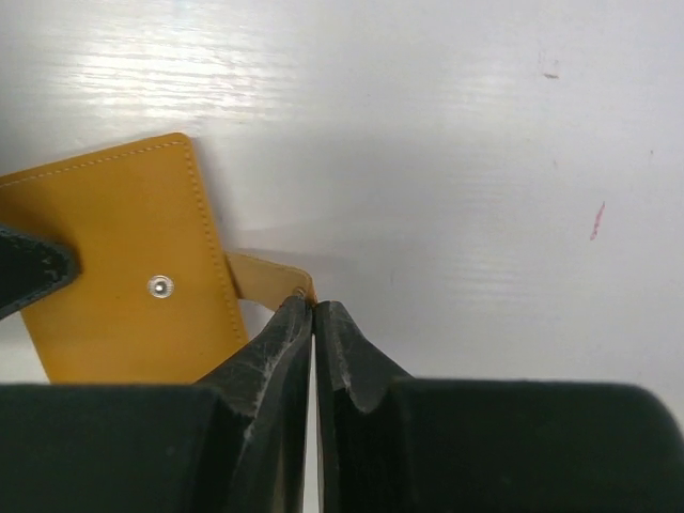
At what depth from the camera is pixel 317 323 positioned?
0.125 m

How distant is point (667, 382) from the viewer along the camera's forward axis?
236 millimetres

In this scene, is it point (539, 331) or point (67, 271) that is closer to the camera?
point (67, 271)

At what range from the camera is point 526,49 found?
18.4 centimetres

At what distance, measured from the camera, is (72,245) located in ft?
0.530

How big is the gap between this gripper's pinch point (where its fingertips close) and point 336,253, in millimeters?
46

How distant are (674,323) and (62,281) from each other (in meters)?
0.269

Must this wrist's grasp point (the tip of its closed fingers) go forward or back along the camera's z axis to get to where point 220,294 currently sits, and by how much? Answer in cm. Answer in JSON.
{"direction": "forward", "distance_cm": 2.6}

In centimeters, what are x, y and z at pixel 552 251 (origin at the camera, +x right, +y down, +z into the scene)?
(9.3, -0.2, 20.7)

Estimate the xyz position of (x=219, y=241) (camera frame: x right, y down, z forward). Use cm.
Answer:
(-4.7, -0.6, 17.3)

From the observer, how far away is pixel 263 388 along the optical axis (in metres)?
0.077

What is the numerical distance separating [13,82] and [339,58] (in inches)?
4.61

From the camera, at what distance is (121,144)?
0.526ft

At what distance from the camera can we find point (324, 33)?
17.0cm

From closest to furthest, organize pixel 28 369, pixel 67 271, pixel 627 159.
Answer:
1. pixel 67 271
2. pixel 28 369
3. pixel 627 159

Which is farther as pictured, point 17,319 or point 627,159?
point 627,159

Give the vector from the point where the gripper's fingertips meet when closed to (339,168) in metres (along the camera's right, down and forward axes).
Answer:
(0.008, -0.052, 0.033)

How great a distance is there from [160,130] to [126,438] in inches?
6.24

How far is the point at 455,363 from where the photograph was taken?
0.213 m

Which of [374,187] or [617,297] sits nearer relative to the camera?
[374,187]

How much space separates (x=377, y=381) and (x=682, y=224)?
202 mm

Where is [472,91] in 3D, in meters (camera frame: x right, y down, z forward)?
(0.052, -0.065, 0.184)

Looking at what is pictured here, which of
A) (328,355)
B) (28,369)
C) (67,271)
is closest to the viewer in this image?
(328,355)

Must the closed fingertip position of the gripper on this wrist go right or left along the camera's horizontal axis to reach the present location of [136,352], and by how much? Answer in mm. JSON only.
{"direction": "left", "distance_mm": 71}

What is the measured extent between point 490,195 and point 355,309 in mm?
74

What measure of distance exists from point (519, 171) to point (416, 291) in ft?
0.217

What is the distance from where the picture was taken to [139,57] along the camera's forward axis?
16.1 cm
